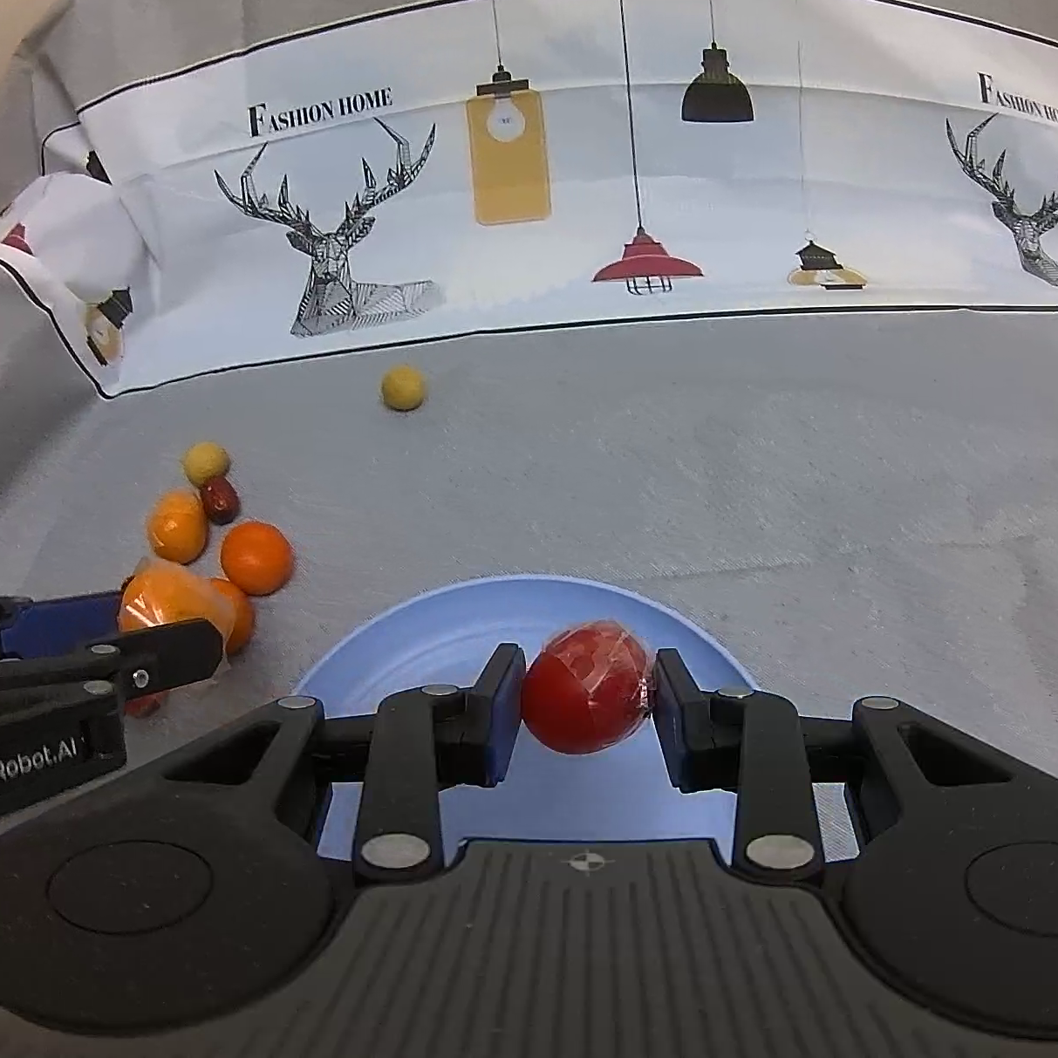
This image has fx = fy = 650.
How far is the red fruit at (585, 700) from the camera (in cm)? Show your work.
True size ≈ 2.7 cm
Opposite edges: (580, 627), (590, 753)
Size in pixels = √((590 − 580)² + (753 − 627)²) = 126 px
Distance = focal length × true size / size in pixels = 650 × 2.7 / 126 = 13.9 cm
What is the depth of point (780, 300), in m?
0.435
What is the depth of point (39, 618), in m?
0.144
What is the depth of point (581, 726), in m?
0.129
